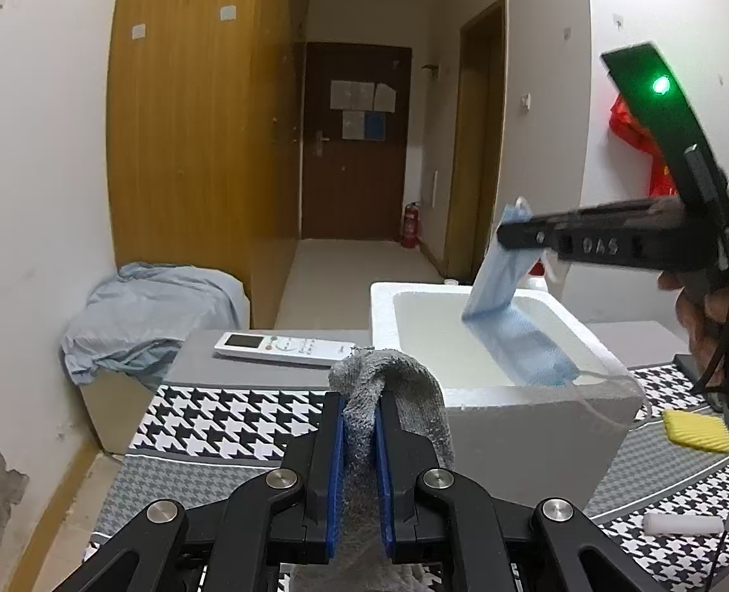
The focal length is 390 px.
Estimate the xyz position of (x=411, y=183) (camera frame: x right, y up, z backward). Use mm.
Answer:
(487, 1166, -3884)

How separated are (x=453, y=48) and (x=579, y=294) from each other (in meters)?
2.318

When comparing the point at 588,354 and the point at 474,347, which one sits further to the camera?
the point at 474,347

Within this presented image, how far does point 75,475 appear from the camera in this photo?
0.952 metres

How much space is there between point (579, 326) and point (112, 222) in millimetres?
1614

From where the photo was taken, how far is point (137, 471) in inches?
11.98

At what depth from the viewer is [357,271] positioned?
10.490ft

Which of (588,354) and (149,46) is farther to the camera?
(149,46)

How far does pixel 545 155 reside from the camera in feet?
5.157

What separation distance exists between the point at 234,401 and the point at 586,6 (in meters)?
1.784

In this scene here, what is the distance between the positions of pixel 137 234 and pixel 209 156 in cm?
44.1

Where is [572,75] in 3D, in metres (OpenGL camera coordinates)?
(0.875, 0.926, -1.263)

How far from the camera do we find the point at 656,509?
0.872 feet

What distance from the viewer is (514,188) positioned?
1.897 metres

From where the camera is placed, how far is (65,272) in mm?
1013

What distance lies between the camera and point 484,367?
0.357m

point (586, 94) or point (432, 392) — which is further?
point (586, 94)

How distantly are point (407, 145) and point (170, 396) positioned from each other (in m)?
3.762

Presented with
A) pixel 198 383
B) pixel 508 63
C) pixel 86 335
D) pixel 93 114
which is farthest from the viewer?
pixel 508 63

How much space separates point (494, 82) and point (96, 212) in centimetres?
232.0

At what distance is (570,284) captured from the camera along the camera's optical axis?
1472 millimetres

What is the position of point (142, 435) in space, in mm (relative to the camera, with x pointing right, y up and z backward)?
(-239, -150, -351)

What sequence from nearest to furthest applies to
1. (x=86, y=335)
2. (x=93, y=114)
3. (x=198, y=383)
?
(x=198, y=383) → (x=86, y=335) → (x=93, y=114)
